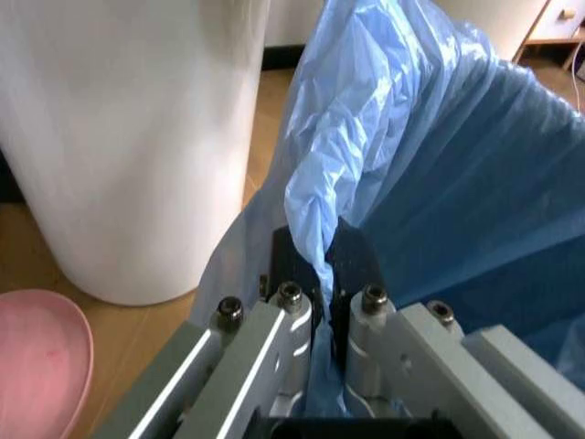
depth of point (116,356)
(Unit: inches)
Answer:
17.4
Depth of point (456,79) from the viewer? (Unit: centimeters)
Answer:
15.5
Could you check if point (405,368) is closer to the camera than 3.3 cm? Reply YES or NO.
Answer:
NO.
